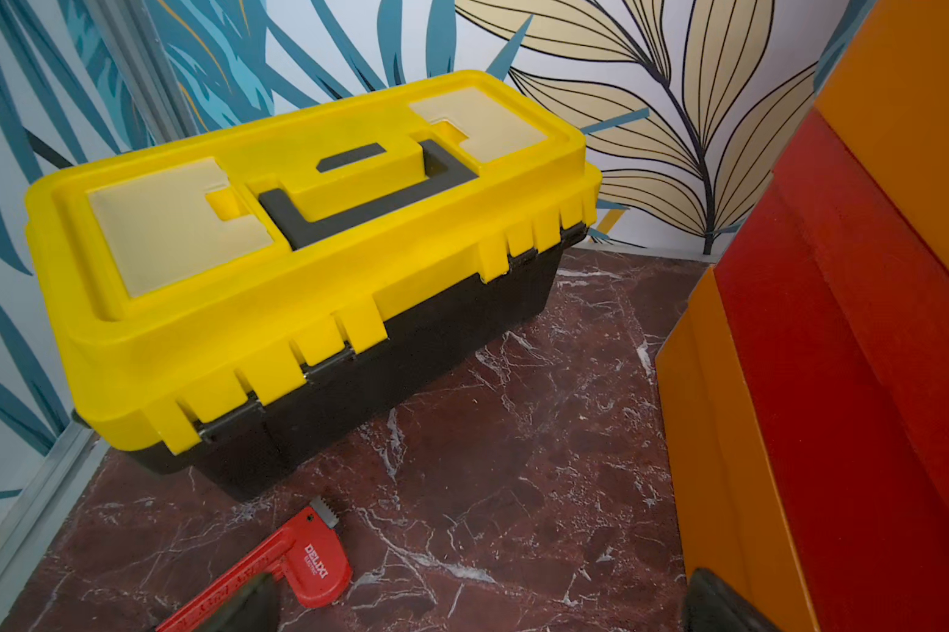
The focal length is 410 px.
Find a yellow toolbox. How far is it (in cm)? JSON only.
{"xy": [281, 265], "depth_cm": 20.7}
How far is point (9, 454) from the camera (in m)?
0.336
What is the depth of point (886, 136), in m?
0.185
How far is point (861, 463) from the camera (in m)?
0.180
